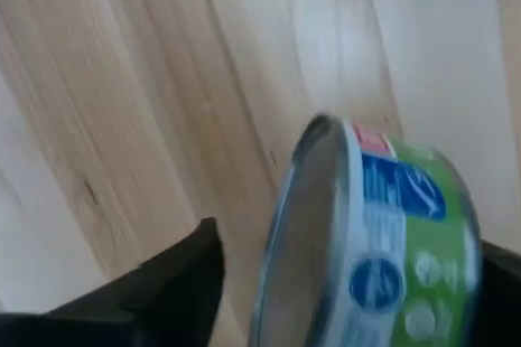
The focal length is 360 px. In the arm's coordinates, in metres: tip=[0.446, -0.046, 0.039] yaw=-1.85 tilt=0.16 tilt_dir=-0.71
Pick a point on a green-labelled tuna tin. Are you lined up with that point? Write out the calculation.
Green-labelled tuna tin: pixel (371, 269)
Spot straight below the gripper: (330, 236)
Offset right in the picture ≈ 0.000 m
Offset up in the picture ≈ 0.012 m, ignoring height (the point only appears below the landing spot because of the viewpoint)
Picture right, in the arm's axes = (cos(yaw), sin(yaw)) = (cos(-1.85), sin(-1.85)) = (-0.276, -0.961)
Picture up, in the arm's axes = (-sin(yaw), cos(yaw)) = (0.961, -0.276)
Move = offset right × picture right + offset up × picture up = 0.000 × (-0.276, -0.961) + 0.012 × (0.961, -0.276) = (0.012, -0.003) m
New position = tip + move = (0.446, -0.046) + (0.012, -0.003) = (0.458, -0.049) m
Length of the move = √(0.012² + (-0.003)²) = 0.012 m
Lined up (within 0.02 m)? 0.012 < 0.02, so yes
